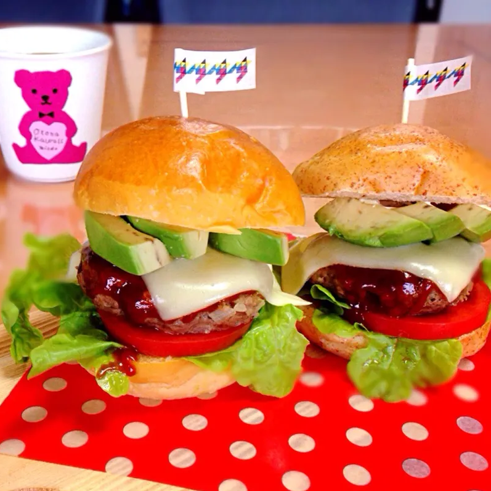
**I'd like to know which is nearer the camera: the melted cheese slice at (409, 259) or the white ceramic mug.**
The melted cheese slice, it seems.

**Distance between the beef patty at (142, 305) and the hamburger at (170, 267) please**
I get 2.1cm.

**Let me know the length of the beef patty at (142, 305).**
7.8cm or so.

**What's the z-distance of the hamburger at (170, 267) from the camera?**
Maybe 43.2cm.

